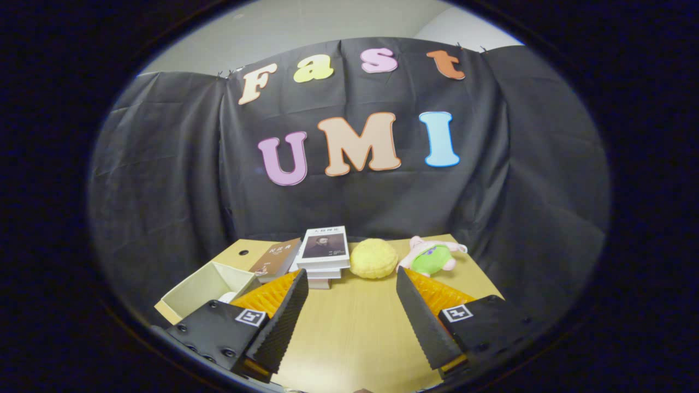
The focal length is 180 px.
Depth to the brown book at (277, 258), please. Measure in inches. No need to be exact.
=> 24 inches
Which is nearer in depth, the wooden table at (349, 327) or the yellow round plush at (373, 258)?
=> the wooden table
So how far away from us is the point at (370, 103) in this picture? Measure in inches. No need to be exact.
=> 30 inches
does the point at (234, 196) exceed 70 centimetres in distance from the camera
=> yep
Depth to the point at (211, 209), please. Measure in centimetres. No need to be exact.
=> 91 centimetres
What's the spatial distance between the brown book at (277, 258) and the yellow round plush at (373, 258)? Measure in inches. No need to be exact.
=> 14 inches
